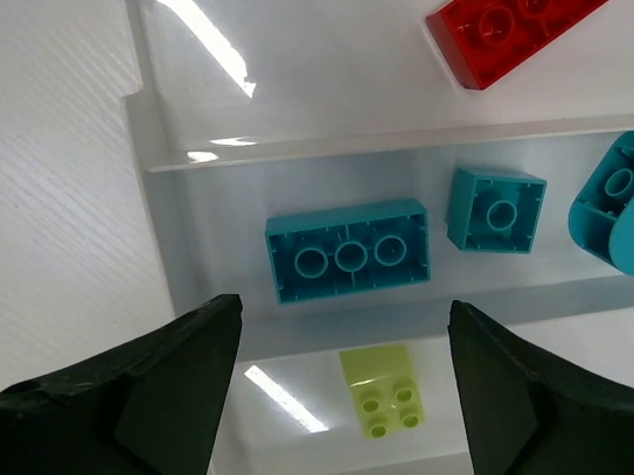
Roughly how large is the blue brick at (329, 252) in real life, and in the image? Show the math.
Physical size: about 6.3 cm
Opposite edges: (270, 261), (426, 239)
Size in the image = sqrt((426 - 270)^2 + (261 - 239)^2) = 158 px
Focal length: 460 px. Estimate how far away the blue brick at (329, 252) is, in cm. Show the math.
Distance from the camera = focal length * physical size / size in the image = 460 * 6.3 / 158 = 18.3 cm
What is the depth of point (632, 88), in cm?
19.8
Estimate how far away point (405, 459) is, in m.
0.258
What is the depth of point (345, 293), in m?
0.189
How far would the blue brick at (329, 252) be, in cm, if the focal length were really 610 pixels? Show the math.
Distance from the camera = focal length * physical size / size in the image = 610 * 6.3 / 158 = 24.3 cm
